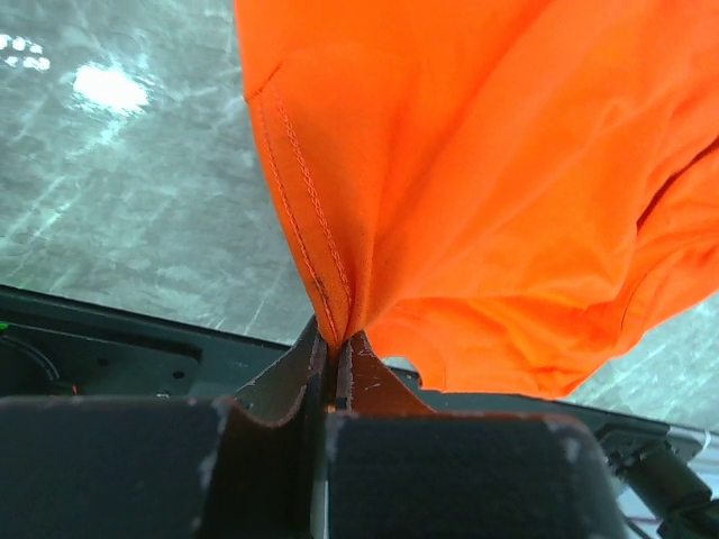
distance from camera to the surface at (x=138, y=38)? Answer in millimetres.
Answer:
176 millimetres
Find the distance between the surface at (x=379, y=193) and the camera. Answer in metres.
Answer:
0.203 metres
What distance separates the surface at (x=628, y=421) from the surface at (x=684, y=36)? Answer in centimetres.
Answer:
39.5 centimetres
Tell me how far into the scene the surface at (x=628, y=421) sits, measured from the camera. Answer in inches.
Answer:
18.2 inches
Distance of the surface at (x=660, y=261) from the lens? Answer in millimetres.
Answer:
266 millimetres
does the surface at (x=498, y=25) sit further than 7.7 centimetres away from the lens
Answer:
yes
